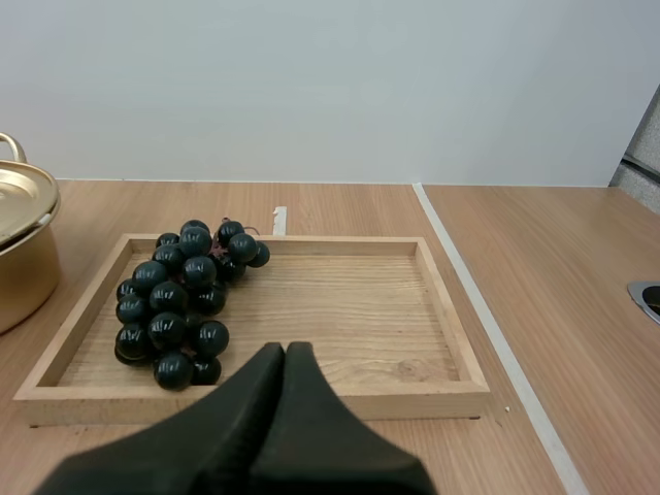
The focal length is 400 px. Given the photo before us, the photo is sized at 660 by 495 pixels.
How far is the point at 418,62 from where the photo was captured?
0.41m

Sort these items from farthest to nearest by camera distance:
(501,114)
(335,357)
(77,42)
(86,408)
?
1. (501,114)
2. (77,42)
3. (335,357)
4. (86,408)

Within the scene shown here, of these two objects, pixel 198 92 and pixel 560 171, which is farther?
pixel 560 171

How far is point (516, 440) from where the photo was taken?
22.9cm

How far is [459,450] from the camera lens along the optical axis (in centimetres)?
22.3

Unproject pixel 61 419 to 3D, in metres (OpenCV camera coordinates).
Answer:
(-0.151, 0.093, 0.220)

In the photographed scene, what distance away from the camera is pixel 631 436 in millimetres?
235

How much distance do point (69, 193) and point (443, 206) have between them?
0.42m

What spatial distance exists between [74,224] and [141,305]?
0.22 metres

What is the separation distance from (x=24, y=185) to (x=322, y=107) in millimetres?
282

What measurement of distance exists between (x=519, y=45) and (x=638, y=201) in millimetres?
252

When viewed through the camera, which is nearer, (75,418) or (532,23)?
(75,418)

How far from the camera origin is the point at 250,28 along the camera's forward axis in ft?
1.27

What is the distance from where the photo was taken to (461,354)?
254 mm

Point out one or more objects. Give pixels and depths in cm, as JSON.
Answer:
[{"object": "grapes", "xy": [183, 298], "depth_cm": 23.3}]

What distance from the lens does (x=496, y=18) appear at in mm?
395

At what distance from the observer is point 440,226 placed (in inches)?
16.52

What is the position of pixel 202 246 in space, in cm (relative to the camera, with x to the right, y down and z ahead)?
(-8.6, -0.3, 26.3)
